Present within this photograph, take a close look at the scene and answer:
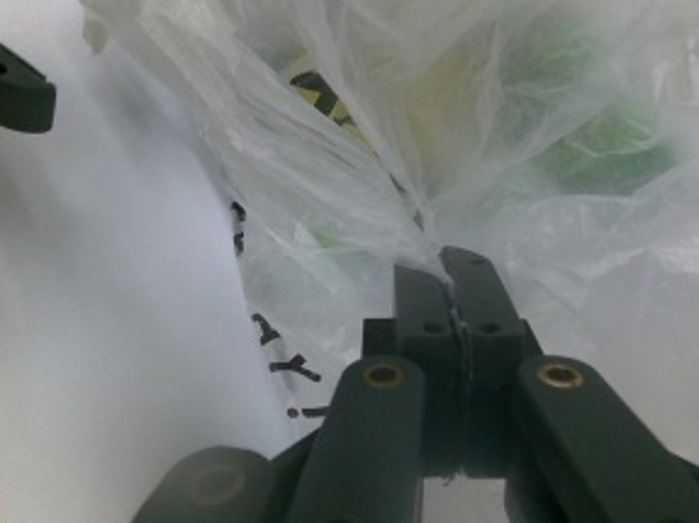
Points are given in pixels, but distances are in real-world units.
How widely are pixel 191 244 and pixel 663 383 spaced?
179 millimetres

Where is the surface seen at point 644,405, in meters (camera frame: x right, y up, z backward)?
(0.095, -0.046, -0.164)

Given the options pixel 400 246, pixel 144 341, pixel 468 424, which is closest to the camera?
pixel 468 424

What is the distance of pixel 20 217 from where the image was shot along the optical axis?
246 mm

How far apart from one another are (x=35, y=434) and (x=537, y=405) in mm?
187

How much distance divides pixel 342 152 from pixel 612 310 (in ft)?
0.351

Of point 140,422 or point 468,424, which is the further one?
point 140,422

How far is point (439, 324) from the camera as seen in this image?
80 millimetres

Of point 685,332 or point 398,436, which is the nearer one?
point 398,436

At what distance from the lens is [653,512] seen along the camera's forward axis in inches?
1.82

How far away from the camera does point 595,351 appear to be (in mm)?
171

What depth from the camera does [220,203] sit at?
0.740ft

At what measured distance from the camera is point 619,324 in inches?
6.74

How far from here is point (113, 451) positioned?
0.179 meters

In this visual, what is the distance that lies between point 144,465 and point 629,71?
0.737 feet

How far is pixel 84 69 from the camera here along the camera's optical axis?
11.50 inches

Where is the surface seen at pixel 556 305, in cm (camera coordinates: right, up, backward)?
(7.0, -1.5, -17.5)
